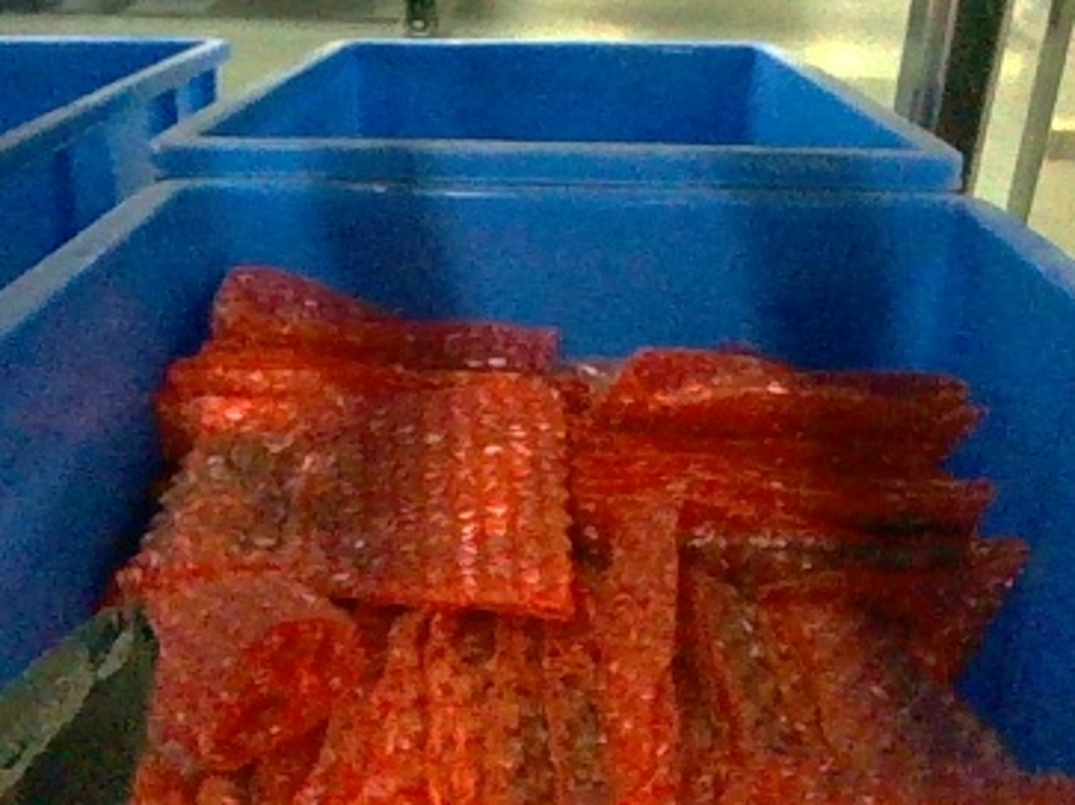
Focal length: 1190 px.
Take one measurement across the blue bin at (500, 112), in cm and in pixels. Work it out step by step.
Actual span ≈ 34.9 cm
Opposite edges: (215, 109), (893, 117)
Span in the image = √((893 - 215)² + (117 - 109)²) = 678 px
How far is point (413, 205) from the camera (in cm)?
50.2
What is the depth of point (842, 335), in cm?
51.7
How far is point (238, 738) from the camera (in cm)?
29.3
